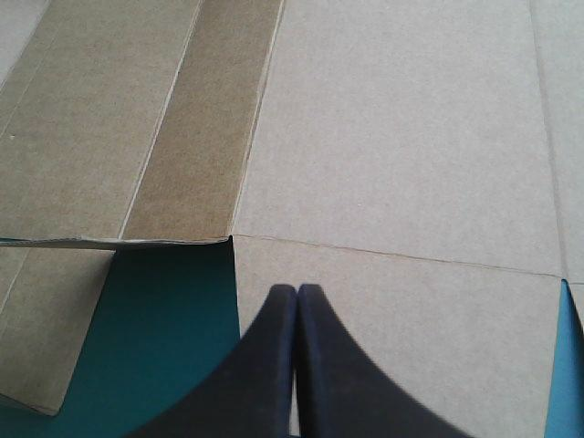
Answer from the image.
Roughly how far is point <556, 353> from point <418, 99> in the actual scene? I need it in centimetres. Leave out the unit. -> 17.5
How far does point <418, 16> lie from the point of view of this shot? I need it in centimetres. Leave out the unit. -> 34.8
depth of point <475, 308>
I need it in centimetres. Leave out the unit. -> 24.1
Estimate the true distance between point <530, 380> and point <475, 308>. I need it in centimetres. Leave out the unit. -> 4.0
